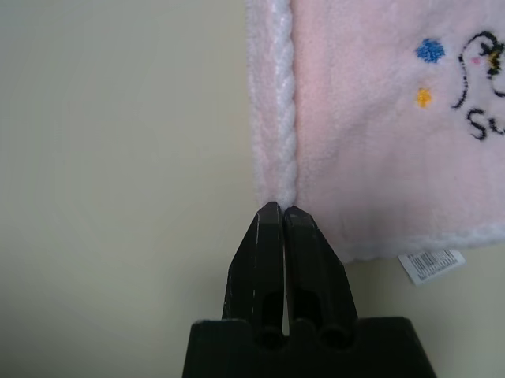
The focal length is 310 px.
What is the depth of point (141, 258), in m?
0.15
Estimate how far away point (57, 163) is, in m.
0.14
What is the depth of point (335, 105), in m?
0.13
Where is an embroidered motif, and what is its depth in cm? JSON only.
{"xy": [476, 61], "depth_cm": 12.2}
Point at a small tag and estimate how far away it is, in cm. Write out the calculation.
Pixel: (430, 263)
Edges: (405, 270), (465, 261)
Size in pixels = sqrt((465 - 405)^2 + (270 - 261)^2) = 61 px
True size ≈ 2.9 cm
Distance = focal length * true size / size in pixels = 310 * 2.9 / 61 = 14.7 cm
